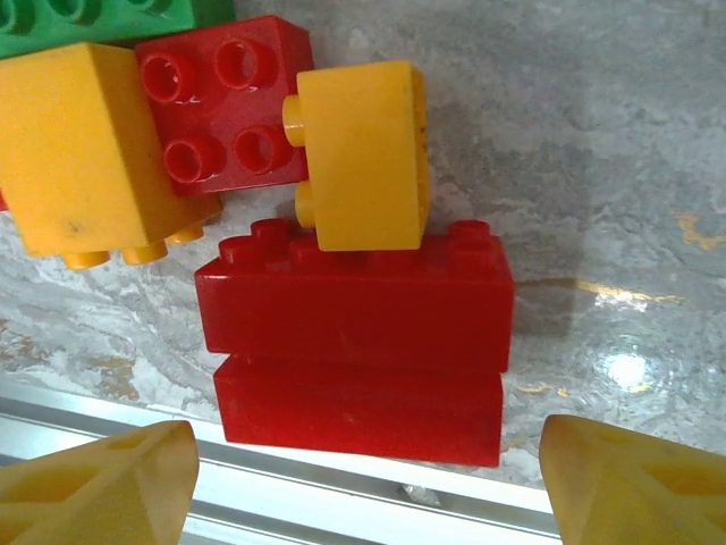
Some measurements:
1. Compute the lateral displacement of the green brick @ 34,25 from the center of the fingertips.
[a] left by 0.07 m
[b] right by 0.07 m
a
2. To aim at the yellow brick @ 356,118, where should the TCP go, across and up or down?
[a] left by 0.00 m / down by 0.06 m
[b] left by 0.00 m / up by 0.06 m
b
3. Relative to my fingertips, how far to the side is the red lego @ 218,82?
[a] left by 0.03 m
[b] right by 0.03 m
a
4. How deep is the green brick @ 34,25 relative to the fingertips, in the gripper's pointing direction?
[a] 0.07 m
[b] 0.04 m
b
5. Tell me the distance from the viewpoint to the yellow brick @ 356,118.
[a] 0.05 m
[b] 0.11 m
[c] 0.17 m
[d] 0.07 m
d
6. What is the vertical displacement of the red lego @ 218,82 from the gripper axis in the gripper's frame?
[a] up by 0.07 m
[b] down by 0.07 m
a
